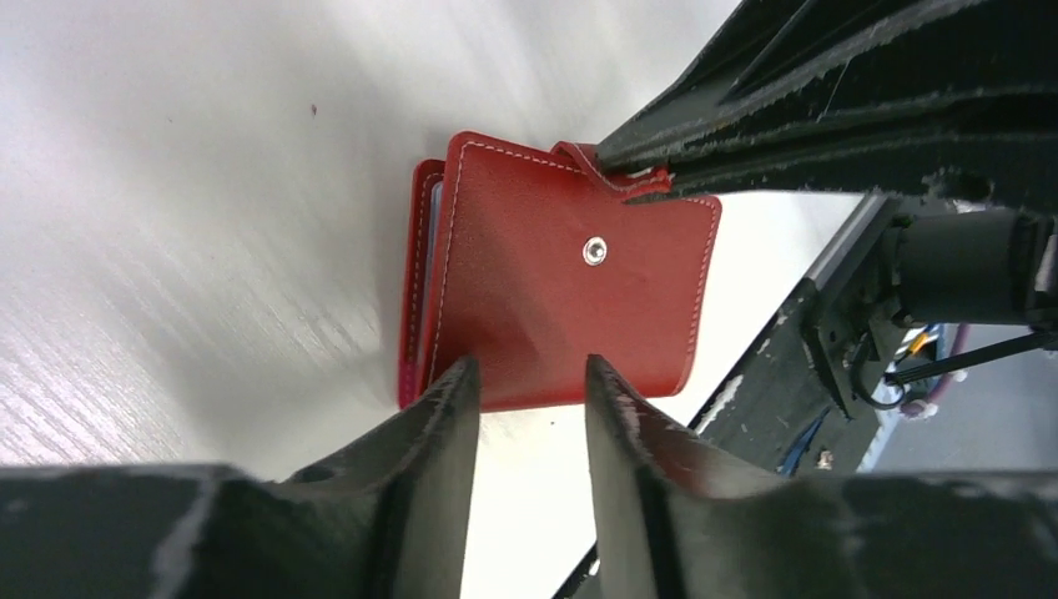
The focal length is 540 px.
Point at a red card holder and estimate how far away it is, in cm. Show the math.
Position in the image: (560, 277)
Endpoints: (551, 404), (570, 144)
Size in the image = √((570 - 551)² + (404 - 144)²) = 261 px
Real size ≈ 7.9 cm
Distance from the camera = focal length × real size / size in the image = 540 × 7.9 / 261 = 16.3 cm
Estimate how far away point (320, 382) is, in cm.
14.5
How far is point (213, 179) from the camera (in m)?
0.131
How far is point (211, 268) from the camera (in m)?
0.130
